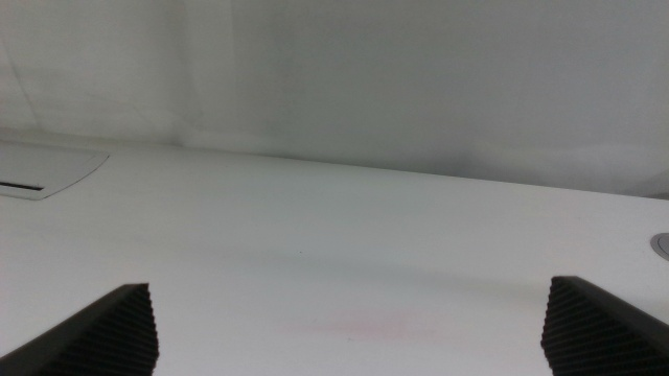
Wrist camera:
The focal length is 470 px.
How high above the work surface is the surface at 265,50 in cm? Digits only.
14.1
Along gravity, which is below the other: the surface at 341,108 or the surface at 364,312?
surface at 364,312
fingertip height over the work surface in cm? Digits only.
18.0
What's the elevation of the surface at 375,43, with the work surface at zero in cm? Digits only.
15.6
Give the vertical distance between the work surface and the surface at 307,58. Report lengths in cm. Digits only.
13.4
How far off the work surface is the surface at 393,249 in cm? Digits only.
0.0
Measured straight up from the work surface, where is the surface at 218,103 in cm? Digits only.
7.1
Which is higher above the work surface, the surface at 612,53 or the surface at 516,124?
surface at 612,53
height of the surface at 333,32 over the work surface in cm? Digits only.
16.5
